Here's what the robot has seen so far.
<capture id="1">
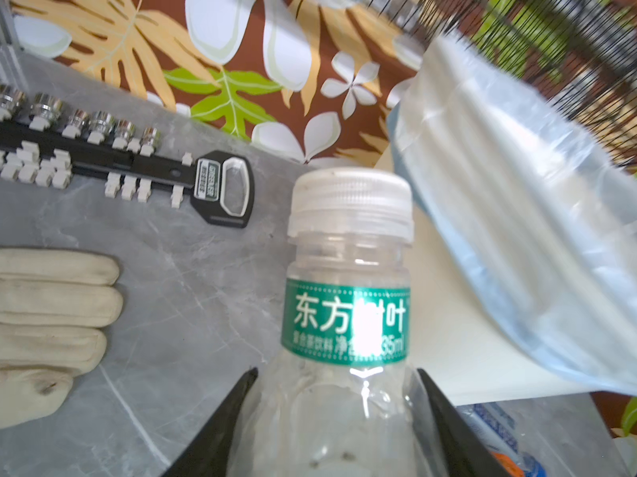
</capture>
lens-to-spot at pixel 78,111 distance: 0.361 m.
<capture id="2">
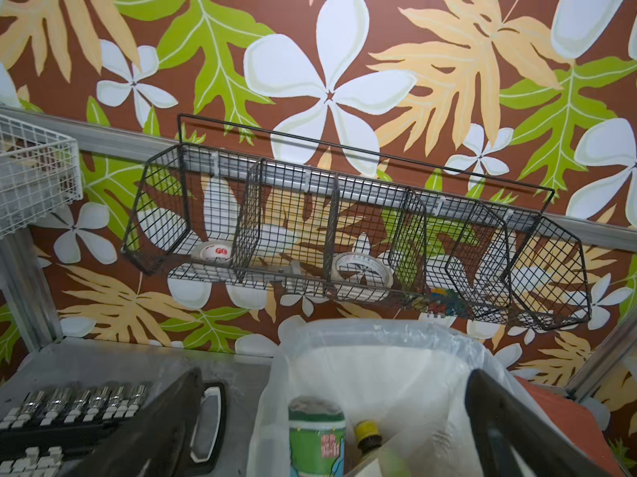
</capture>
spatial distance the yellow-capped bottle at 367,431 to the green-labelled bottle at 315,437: 0.103 m.
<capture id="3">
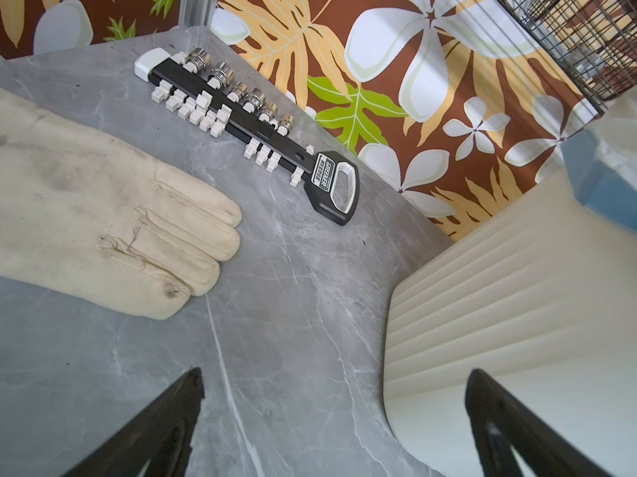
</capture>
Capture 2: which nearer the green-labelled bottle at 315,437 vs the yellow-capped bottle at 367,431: The green-labelled bottle.
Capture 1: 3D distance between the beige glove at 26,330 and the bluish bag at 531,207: 0.359 m.
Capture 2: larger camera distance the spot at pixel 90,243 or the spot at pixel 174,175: The spot at pixel 90,243.
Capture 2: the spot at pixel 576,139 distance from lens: 0.384 m.
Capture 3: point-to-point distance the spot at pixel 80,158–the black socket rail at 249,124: 0.189 m.
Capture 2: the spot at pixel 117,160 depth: 0.419 m.
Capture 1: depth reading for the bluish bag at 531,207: 0.102 m.
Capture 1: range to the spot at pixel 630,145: 0.499 m.
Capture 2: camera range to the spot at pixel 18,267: 0.475 m.
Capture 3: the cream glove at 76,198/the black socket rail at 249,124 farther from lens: The black socket rail.
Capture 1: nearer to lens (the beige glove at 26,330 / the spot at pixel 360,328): The spot at pixel 360,328.
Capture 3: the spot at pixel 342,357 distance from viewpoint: 0.285 m.
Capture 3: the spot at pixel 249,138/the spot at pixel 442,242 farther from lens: The spot at pixel 442,242.
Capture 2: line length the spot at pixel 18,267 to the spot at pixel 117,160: 0.256 m.
